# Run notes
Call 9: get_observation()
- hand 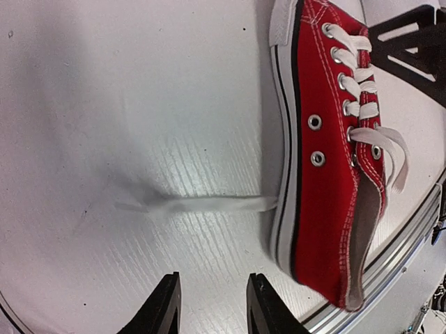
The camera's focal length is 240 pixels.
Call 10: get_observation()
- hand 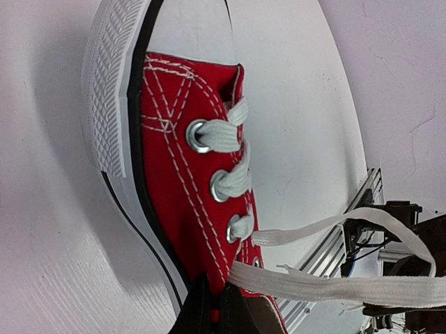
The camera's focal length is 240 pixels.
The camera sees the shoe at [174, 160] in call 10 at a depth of 71 millimetres.
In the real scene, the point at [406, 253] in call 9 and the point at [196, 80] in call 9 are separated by 392 millimetres, point to point.
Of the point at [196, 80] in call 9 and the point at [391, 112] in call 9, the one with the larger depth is the point at [391, 112] in call 9.
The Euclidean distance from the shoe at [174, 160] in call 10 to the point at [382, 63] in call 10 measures 651 millimetres.
